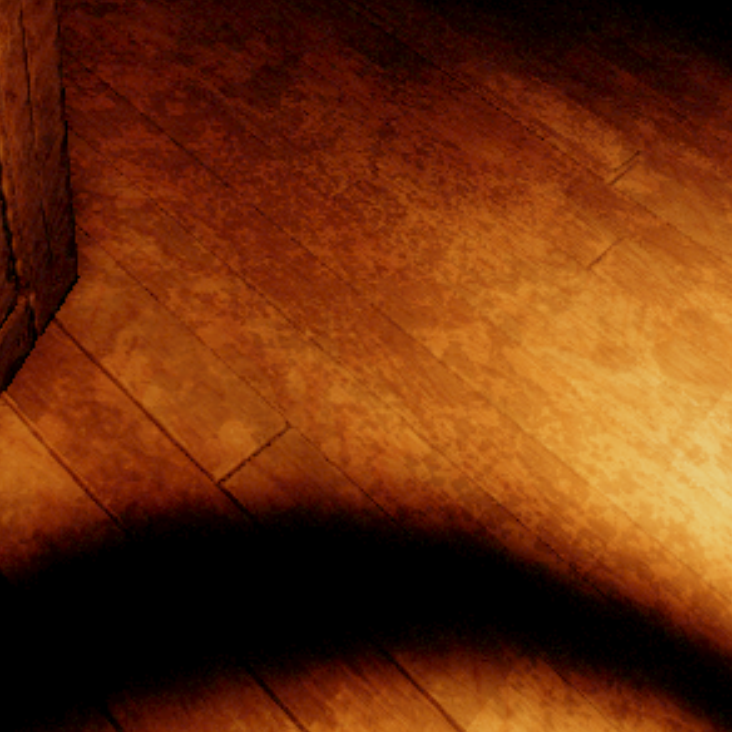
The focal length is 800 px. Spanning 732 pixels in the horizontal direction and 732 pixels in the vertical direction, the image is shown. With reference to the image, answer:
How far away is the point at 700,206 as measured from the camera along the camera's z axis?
3.09m

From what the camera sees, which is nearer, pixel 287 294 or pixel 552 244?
pixel 287 294

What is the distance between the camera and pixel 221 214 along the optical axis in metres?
2.50

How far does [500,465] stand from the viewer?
2.15m

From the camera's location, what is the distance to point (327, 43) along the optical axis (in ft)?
10.6

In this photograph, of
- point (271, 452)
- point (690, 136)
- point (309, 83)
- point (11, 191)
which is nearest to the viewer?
point (11, 191)

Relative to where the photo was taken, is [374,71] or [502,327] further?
[374,71]

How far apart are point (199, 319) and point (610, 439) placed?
1.20 metres

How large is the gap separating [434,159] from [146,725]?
82.0 inches

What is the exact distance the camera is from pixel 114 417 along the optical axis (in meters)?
1.98

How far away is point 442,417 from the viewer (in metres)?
2.20

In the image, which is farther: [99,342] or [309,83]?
[309,83]

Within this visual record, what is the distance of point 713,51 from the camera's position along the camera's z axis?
155 inches

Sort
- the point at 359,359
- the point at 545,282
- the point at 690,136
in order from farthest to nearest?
the point at 690,136 → the point at 545,282 → the point at 359,359

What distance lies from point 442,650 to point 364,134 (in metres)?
1.86

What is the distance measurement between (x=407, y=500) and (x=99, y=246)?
1.14 meters

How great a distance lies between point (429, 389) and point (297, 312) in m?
0.44

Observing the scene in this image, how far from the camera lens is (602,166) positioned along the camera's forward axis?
3.09 meters

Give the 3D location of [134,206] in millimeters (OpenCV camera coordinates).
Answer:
(-709, -492, 2434)

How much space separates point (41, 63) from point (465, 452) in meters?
1.36

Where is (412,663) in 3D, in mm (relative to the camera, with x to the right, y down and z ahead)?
(101, 645, 1777)

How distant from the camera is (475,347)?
2.39 metres

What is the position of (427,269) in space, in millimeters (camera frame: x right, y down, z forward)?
(196, -313, 2545)
